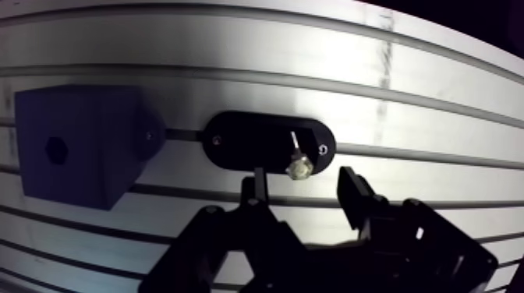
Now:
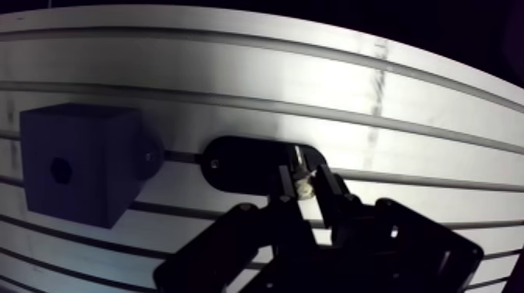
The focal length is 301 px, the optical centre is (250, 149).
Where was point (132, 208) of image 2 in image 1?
[131, 191]
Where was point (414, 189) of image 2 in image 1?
[426, 166]
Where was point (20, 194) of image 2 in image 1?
[18, 182]
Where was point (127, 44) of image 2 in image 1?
[125, 21]
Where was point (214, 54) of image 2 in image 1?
[214, 28]
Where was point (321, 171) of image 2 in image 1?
moved
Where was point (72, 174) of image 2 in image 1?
[68, 154]
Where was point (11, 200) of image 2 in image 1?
[9, 189]
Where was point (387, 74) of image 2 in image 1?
[394, 46]
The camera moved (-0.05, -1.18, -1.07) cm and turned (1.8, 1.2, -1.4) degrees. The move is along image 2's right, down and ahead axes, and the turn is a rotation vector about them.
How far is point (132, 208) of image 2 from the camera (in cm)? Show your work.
In image 1: (131, 191)
Lens distortion: too large to triangulate
Estimated depth ≈ 25.5 cm
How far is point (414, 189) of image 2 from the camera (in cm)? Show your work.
In image 1: (426, 166)
Lens distortion: too large to triangulate
Estimated depth ≈ 26.1 cm
